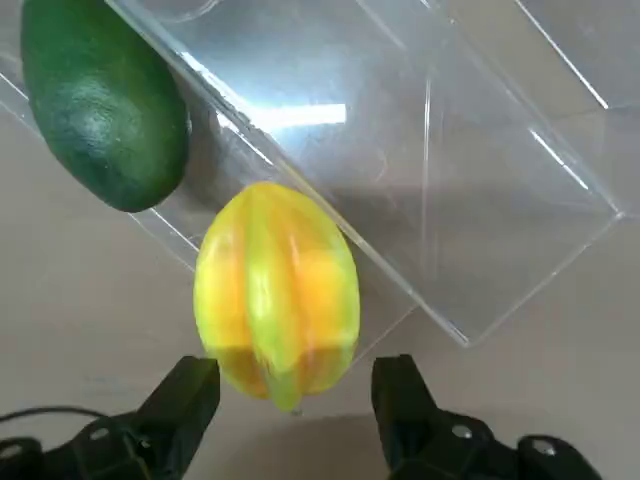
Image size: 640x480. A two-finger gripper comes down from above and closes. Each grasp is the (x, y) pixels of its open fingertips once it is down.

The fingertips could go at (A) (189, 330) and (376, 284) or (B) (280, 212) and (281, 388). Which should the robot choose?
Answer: A

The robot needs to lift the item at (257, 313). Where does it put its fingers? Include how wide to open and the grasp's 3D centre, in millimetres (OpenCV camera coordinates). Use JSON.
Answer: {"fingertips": [[180, 291], [377, 292]], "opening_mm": 90, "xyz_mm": [-20, 22, 176]}

